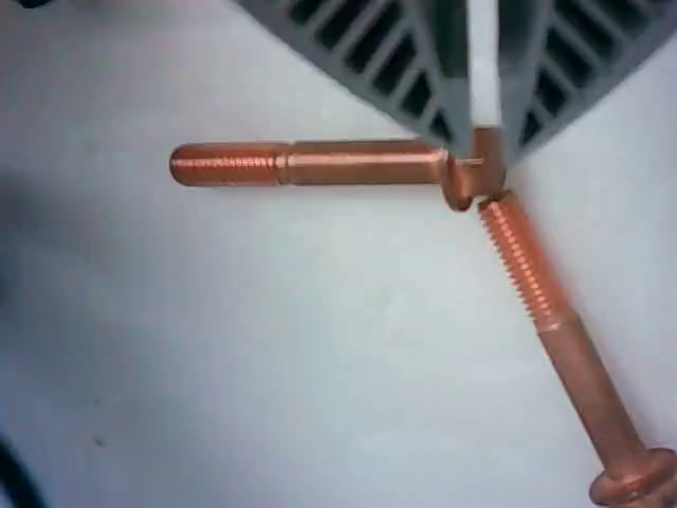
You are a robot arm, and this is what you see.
Input: Tell me the distance between the surface at (23,231) and the surface at (40,185). Answer in mm.
Output: about 19 mm
Input: What's the depth to the surface at (40,185)? Answer in mm.
Output: about 192 mm
Input: What distance separates the surface at (23,231) from the camera? Answer in mm.
Output: about 187 mm
